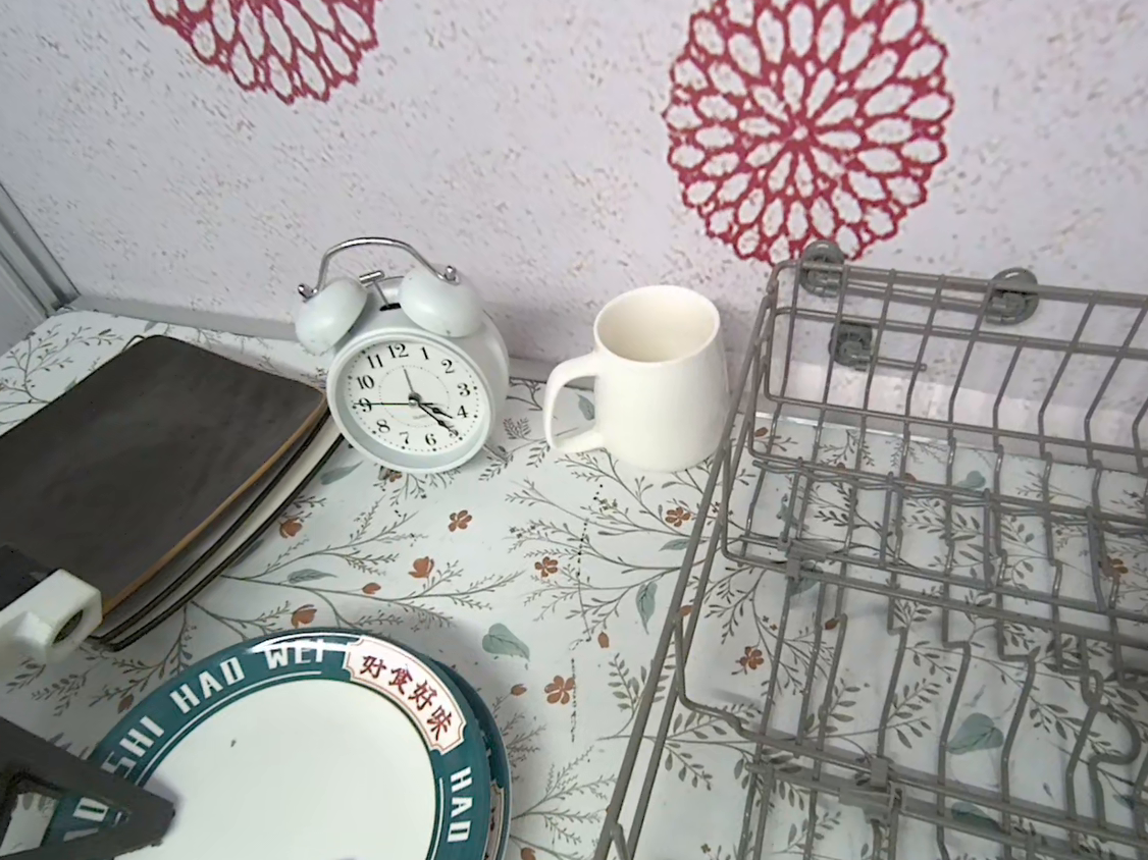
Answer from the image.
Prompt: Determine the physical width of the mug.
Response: 4.1 in.

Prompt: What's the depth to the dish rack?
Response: 14.6 in.

